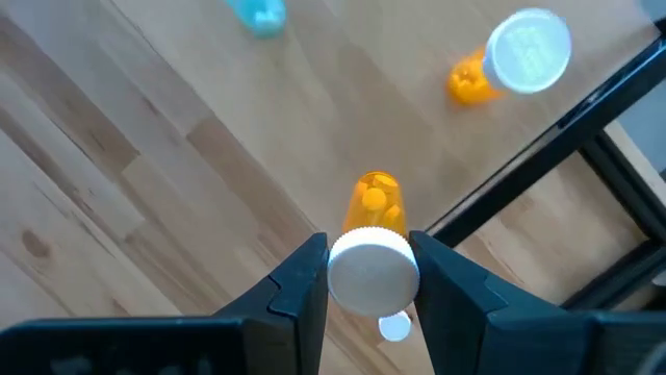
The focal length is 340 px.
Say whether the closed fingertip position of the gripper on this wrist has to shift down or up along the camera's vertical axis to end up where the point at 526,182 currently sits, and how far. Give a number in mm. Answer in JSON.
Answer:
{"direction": "up", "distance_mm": 21}

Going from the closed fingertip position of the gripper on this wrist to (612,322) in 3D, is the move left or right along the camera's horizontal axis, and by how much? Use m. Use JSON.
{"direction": "right", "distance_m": 0.019}

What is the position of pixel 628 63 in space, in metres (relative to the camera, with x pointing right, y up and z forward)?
(0.146, 0.063, 0.170)

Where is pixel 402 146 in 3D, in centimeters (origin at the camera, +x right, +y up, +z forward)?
(3.3, 2.2, 18.0)

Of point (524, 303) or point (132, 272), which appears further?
point (132, 272)

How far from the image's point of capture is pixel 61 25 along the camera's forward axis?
12.44 inches

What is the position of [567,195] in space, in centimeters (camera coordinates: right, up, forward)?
(22.5, -0.7, 33.1)

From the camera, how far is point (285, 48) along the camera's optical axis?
0.570 ft

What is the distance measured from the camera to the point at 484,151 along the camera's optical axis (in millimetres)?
179

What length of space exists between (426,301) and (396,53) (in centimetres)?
13.1

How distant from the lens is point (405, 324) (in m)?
0.285

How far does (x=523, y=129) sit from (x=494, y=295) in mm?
140

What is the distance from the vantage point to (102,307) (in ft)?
1.163

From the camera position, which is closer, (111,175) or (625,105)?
(625,105)

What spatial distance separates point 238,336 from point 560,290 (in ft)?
1.308

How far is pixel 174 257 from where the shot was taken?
0.346 meters

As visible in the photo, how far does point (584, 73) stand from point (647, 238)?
265 mm

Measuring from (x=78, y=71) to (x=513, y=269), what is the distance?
47.1cm

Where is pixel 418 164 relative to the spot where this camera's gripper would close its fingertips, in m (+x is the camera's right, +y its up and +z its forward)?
(0.032, 0.031, 0.072)

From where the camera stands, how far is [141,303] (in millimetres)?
353

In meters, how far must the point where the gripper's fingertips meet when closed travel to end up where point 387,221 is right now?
0.017

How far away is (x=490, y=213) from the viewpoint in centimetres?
15.0

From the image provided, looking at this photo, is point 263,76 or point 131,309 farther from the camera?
point 131,309

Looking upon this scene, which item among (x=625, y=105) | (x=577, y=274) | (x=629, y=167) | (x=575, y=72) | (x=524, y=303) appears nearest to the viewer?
(x=524, y=303)

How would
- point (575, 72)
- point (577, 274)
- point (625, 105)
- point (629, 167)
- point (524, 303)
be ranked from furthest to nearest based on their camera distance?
point (577, 274) > point (629, 167) > point (575, 72) > point (625, 105) > point (524, 303)

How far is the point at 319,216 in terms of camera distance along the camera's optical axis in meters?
0.185

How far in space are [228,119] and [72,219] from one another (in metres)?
0.278
